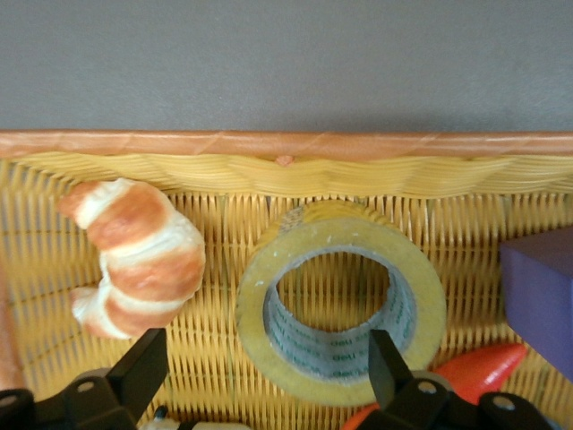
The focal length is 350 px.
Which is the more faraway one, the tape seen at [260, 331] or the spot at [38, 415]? the tape seen at [260, 331]
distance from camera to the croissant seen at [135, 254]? 182 mm
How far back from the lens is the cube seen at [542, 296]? 185 mm
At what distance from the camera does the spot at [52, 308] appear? 210 mm
